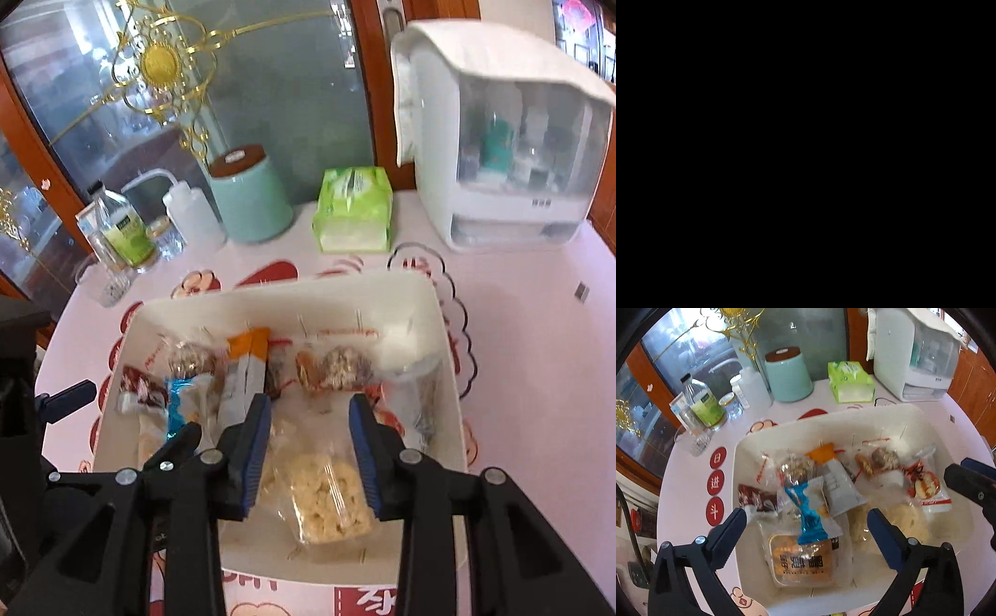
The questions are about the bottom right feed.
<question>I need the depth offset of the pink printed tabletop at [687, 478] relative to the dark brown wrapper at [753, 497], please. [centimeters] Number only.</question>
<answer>12.2</answer>
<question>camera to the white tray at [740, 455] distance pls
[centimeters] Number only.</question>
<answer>20.2</answer>
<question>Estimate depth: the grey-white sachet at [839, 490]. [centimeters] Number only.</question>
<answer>18.4</answer>
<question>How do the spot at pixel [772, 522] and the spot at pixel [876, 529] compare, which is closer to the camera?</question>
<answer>spot at pixel [876, 529]</answer>
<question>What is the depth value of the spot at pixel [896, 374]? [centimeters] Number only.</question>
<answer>25.3</answer>
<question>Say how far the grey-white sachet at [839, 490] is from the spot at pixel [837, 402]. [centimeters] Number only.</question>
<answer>25.1</answer>
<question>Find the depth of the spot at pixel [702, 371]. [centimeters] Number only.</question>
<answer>28.4</answer>
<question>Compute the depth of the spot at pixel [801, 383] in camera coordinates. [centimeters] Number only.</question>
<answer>32.1</answer>
